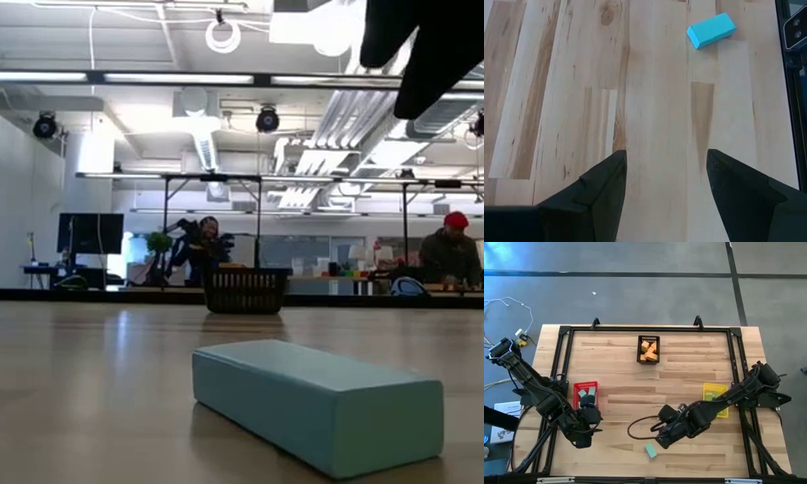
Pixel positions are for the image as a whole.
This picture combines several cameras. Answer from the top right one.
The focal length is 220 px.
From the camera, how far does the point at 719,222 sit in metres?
0.25

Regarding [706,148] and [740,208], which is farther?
[706,148]

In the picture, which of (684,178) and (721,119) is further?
(721,119)

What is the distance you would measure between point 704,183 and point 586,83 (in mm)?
189

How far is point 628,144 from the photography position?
0.875ft

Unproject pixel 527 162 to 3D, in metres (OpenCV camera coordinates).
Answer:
(-0.133, 0.047, 0.253)

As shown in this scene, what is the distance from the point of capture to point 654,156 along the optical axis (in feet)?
0.87

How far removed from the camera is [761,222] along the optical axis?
6.3 cm

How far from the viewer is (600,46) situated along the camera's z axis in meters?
0.30

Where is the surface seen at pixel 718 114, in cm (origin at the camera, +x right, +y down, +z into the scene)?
(9.4, -0.8, 28.5)

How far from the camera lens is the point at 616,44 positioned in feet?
0.98

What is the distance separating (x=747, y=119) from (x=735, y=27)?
0.13 meters

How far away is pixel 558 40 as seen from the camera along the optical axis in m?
0.29

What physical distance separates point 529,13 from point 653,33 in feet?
0.56

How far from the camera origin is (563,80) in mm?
282

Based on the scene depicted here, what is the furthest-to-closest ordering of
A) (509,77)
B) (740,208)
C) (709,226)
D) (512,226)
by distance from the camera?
1. (509,77)
2. (709,226)
3. (740,208)
4. (512,226)

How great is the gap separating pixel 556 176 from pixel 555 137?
0.04 m
